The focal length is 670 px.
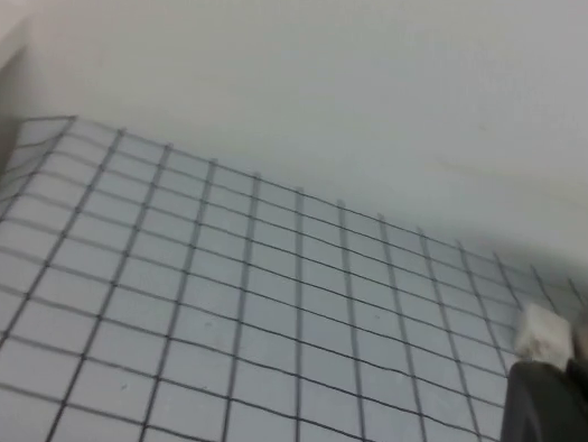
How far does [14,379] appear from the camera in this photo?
0.395 meters

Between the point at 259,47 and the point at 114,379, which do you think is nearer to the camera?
the point at 114,379

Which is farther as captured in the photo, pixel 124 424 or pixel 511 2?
pixel 511 2

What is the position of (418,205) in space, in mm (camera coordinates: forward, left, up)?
(754, -139, 17)

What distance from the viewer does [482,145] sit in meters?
0.720

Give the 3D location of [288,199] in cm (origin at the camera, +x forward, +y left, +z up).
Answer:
(72.3, 0.6, 2.3)

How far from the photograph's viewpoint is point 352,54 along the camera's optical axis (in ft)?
2.209

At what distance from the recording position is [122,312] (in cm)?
47.8

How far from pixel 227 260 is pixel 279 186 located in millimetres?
180

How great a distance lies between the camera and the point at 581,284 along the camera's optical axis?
2.608ft

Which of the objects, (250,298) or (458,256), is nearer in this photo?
(250,298)

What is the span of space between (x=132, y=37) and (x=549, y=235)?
497 millimetres

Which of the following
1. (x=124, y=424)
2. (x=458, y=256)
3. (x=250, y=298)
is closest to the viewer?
(x=124, y=424)

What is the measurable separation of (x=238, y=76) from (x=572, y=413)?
626mm

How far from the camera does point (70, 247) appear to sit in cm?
52.1

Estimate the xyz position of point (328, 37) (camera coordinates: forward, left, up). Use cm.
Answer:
(66.6, -3.4, 17.8)

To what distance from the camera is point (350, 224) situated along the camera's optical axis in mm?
723

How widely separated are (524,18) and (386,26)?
131mm

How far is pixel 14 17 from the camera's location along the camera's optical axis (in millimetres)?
641

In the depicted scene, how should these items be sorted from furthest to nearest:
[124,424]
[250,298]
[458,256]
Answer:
[458,256] > [250,298] > [124,424]

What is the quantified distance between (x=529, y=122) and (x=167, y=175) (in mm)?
376

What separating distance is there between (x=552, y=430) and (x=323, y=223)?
619 mm

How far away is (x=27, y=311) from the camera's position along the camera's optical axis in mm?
447
